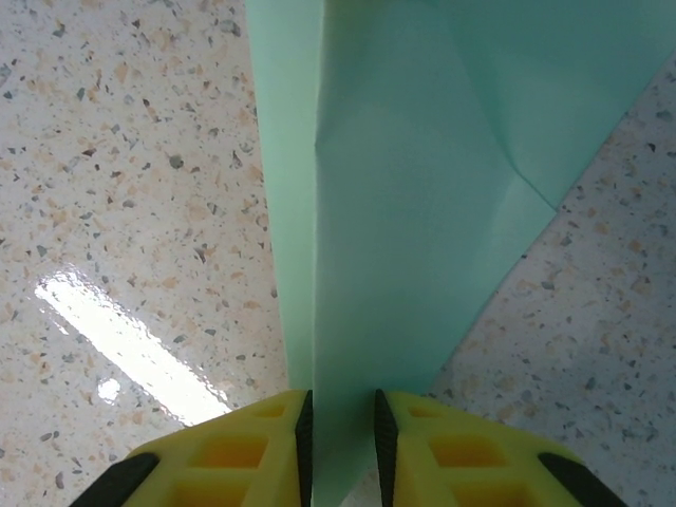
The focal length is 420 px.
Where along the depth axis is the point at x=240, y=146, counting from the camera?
Roughly 10.4 cm.
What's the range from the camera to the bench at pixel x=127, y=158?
About 10.5 cm.
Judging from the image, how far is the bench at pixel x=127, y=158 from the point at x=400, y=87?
It comes to 7.1 cm.
